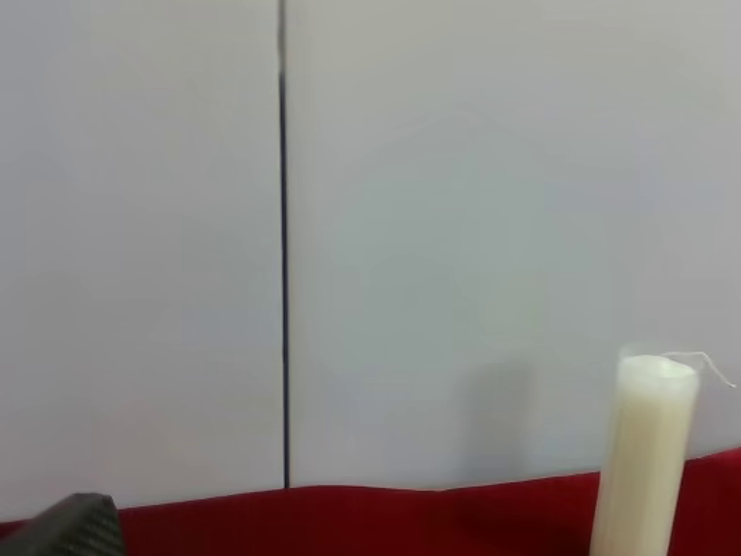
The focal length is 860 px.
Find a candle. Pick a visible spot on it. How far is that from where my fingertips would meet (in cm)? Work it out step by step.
Where the fingertips would meet: at (484, 543), depth ≈ 12.0 cm
Candle: at (656, 386), depth ≈ 49.1 cm
Ahead = object depth − fingertip depth = 49.1 − 12.0 = 37.1 cm
Right of the fingertips ≈ 10.9 cm
Down from the fingertips ≈ -0.3 cm
Total distance = √(ahead² + right² + down²) = √(37.1² + 10.9² + (-0.3)²) = 38.7 cm
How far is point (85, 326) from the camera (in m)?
0.518
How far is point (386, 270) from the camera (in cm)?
56.0
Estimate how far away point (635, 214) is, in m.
0.598
